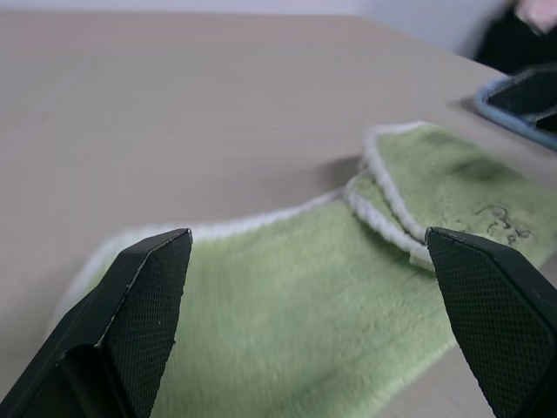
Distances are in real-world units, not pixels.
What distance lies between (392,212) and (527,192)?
119 mm

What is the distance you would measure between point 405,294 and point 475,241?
0.102m

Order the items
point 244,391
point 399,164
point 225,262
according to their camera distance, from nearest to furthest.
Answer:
point 244,391, point 225,262, point 399,164

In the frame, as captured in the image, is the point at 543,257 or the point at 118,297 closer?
the point at 118,297

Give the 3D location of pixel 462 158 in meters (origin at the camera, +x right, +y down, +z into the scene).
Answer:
(0.141, -0.039, 0.261)

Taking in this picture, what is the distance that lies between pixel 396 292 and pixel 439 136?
0.154m

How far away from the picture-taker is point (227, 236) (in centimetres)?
19.3

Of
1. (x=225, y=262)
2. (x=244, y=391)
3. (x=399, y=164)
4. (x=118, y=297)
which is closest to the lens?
(x=118, y=297)

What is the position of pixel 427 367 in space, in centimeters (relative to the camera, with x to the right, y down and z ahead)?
(6.8, 7.2, 15.4)

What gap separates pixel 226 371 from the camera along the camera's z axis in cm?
13.4

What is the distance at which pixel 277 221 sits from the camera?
0.205 meters

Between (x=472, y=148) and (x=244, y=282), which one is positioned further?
(x=472, y=148)

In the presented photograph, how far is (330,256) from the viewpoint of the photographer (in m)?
0.189

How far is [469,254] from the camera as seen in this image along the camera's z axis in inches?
3.19

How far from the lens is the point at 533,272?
70mm

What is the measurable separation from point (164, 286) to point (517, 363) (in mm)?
76

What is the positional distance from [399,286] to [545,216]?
13.3 centimetres

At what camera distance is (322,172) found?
0.275m

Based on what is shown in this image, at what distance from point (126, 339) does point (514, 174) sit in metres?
0.293

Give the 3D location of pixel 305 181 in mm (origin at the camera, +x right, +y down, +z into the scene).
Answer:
(20, -22, 260)

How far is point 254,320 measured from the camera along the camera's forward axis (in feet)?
0.502

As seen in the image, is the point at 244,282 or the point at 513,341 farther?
the point at 244,282

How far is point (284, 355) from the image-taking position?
144 mm
